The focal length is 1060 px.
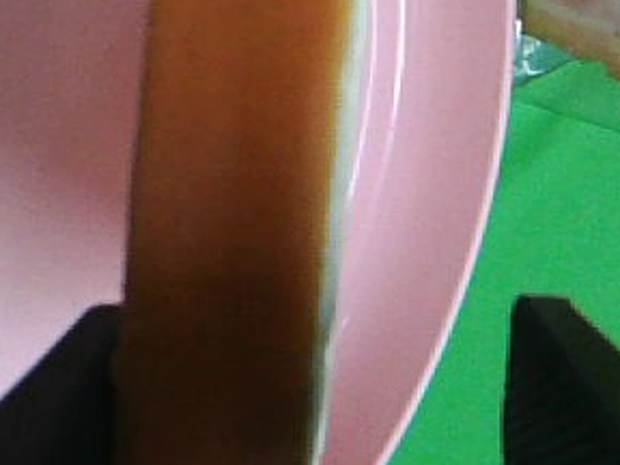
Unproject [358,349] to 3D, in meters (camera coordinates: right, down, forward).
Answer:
(0.011, 0.026, 0.248)

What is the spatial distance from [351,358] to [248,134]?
161 mm

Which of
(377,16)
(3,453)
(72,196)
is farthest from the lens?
(377,16)

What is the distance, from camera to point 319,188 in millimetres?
94

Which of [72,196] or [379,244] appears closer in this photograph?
[72,196]

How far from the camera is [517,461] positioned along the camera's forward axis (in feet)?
0.39

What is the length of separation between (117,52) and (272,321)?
109 millimetres

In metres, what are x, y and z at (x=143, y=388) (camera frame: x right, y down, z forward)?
(-0.015, 0.014, 0.098)

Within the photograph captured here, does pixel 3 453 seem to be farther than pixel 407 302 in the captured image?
No

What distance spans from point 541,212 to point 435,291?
0.338ft

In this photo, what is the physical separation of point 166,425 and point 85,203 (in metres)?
0.10

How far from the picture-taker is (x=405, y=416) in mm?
244

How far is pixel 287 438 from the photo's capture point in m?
0.10

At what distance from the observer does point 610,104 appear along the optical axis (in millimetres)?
278

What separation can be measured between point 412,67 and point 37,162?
9.7 centimetres

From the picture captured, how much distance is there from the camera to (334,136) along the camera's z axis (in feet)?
0.31

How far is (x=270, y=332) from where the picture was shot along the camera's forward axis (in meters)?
0.10

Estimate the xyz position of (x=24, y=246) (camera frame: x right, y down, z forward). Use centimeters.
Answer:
(-5.0, 0.2, 18.8)

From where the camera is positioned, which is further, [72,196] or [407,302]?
[407,302]

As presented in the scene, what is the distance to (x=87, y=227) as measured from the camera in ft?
0.65

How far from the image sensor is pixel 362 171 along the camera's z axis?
0.811 feet

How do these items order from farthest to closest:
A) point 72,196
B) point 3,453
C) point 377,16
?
1. point 377,16
2. point 72,196
3. point 3,453
